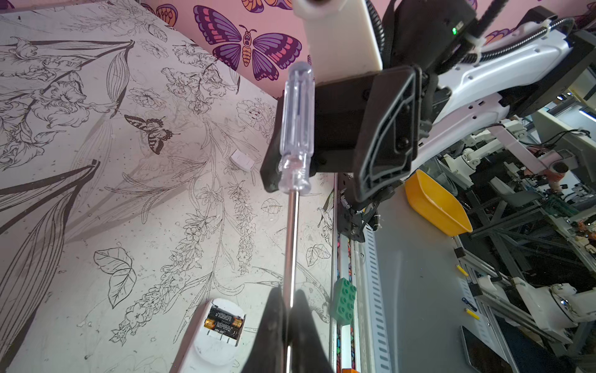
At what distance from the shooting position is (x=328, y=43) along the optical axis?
144mm

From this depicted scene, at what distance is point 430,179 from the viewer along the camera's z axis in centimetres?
78.6

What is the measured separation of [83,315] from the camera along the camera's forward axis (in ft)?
0.72

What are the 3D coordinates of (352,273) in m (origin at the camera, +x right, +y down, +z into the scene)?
(0.139, 0.178, 0.436)

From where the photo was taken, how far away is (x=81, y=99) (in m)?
0.34

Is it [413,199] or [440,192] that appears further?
[440,192]

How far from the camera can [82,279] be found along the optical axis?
0.23 meters

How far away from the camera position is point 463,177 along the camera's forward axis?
1.14 m

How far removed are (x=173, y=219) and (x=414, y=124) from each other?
323mm

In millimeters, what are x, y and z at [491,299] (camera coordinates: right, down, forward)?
(615, 326, 625)

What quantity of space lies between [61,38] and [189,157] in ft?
1.05

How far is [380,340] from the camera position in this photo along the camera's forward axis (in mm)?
380

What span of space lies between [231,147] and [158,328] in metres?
0.32

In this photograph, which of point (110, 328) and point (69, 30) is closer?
point (110, 328)

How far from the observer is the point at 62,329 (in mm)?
206

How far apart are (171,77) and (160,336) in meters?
0.48

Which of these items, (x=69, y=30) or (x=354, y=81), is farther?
(x=69, y=30)
